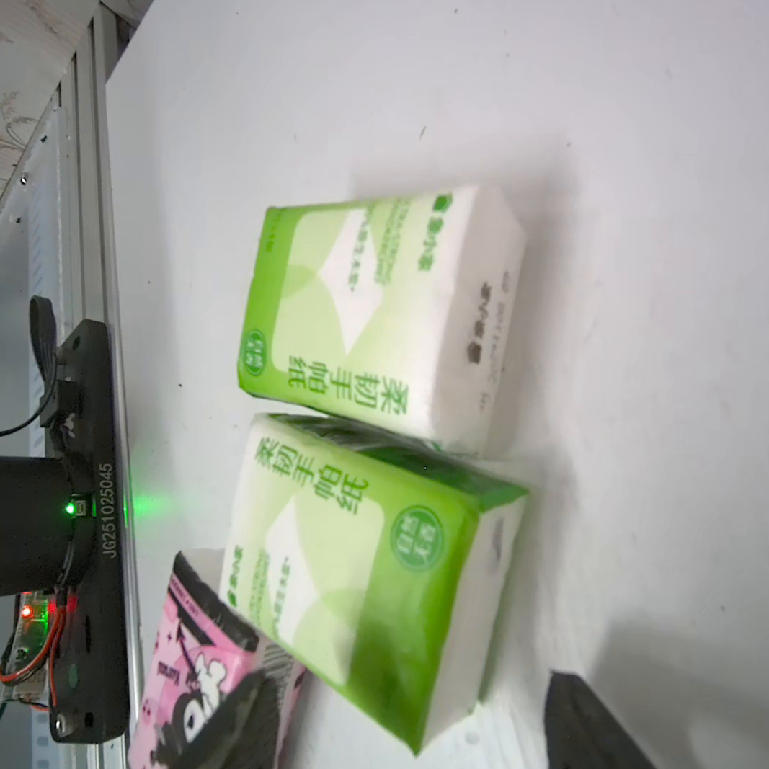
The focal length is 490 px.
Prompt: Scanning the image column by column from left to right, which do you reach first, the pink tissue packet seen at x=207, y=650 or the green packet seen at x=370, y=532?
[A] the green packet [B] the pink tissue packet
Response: B

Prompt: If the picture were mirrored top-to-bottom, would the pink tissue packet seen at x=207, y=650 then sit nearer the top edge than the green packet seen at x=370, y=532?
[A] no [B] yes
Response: B

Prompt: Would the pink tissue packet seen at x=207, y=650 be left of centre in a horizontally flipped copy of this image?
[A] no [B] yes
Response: A

